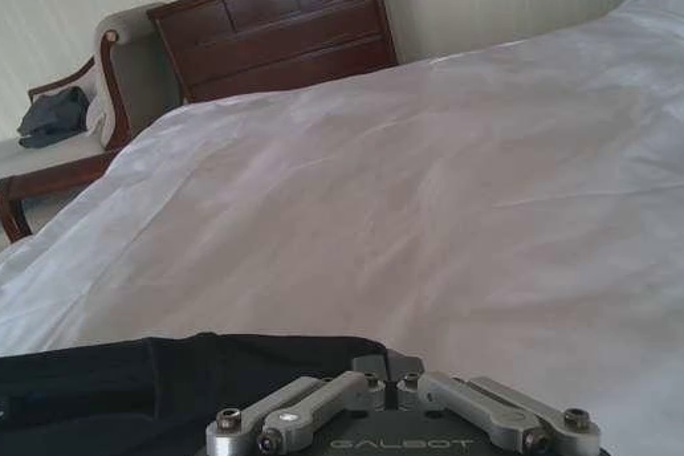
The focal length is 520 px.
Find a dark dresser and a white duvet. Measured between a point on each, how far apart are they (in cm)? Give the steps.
Dark dresser: pixel (301, 23), depth ≈ 257.1 cm
White duvet: pixel (548, 215), depth ≈ 47.8 cm
Offset in the image plane ≈ 117.3 cm
Depth offset = 257.1 - 47.8 = 209.3 cm
Straight-line distance = sqrt(offset in the image plane^2 + depth offset^2) = sqrt(117.3^2 + 209.3^2) = 239.9 cm
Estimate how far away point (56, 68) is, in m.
3.269
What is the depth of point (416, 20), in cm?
297.8
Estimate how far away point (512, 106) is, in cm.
75.5
